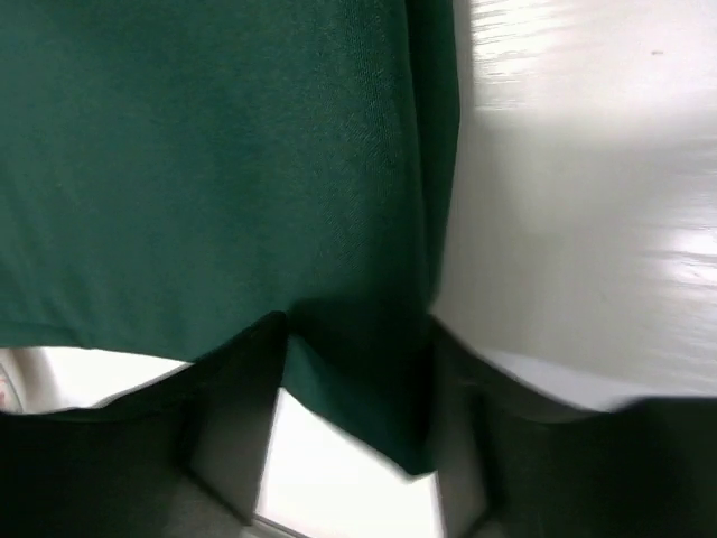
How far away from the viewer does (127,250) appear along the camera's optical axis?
0.640 ft

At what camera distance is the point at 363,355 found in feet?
0.45

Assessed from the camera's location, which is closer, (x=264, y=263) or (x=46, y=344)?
(x=264, y=263)

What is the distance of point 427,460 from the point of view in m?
0.13

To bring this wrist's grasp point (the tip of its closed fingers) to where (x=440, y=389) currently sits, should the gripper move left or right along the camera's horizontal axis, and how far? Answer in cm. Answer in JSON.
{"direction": "right", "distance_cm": 2.1}

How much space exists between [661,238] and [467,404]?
67 millimetres

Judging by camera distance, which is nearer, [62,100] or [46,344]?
[62,100]

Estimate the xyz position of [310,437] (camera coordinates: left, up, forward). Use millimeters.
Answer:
(28, -83, 212)

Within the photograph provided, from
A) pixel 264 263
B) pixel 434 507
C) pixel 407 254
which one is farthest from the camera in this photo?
pixel 434 507

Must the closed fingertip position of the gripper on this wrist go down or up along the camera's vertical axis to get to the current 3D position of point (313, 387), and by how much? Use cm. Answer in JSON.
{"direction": "down", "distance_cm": 2.3}

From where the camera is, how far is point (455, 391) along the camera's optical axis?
0.270 feet

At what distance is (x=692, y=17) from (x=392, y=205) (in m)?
0.07

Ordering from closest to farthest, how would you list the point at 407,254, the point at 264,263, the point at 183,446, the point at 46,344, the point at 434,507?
the point at 183,446
the point at 407,254
the point at 264,263
the point at 434,507
the point at 46,344

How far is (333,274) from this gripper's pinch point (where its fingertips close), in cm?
2.3

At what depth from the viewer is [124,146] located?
0.16 m

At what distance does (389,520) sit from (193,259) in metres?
0.16

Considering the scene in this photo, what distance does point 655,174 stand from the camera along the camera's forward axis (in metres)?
0.10

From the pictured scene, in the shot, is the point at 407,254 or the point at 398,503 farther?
the point at 398,503

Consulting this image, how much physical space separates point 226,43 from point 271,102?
21mm

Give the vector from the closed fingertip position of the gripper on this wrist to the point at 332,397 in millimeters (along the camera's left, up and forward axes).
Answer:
(6, -26, 0)

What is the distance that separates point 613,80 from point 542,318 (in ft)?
0.21

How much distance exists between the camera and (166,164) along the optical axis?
0.517 feet

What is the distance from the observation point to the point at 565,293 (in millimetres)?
121

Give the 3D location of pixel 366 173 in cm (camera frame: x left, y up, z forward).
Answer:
(0.0, 2.4, 11.6)

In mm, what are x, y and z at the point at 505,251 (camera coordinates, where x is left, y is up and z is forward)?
(-39, 4, 123)

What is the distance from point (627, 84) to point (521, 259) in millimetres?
49

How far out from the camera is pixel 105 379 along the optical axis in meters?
0.30
